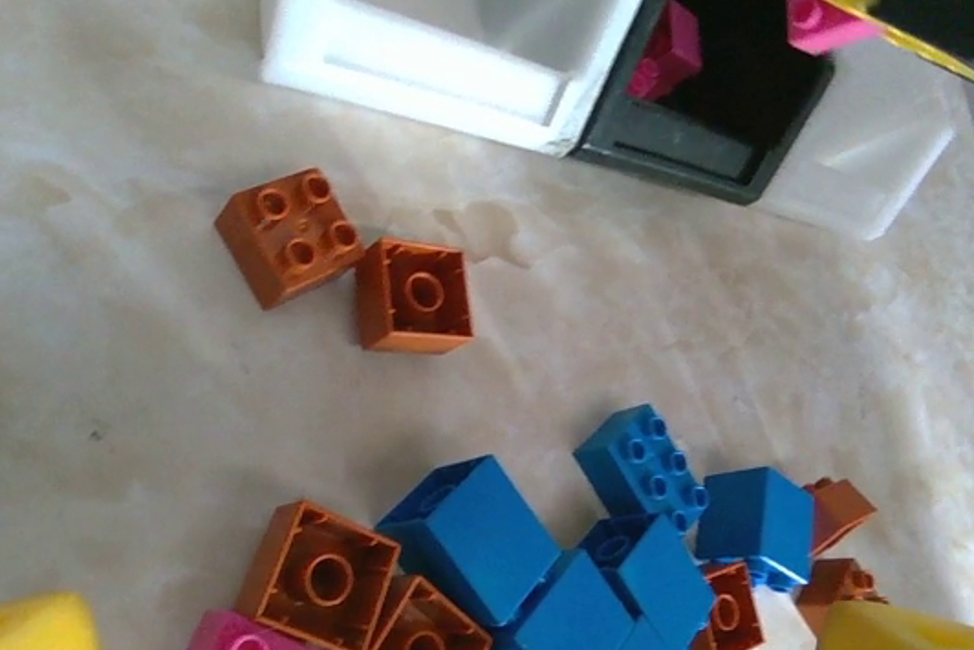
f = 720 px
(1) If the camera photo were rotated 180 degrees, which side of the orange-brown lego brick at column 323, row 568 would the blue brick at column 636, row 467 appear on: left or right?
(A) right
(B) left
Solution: B
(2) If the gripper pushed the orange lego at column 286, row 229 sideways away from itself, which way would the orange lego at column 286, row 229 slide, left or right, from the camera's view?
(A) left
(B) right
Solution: A
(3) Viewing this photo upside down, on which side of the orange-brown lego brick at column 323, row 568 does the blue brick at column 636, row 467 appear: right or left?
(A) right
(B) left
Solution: B
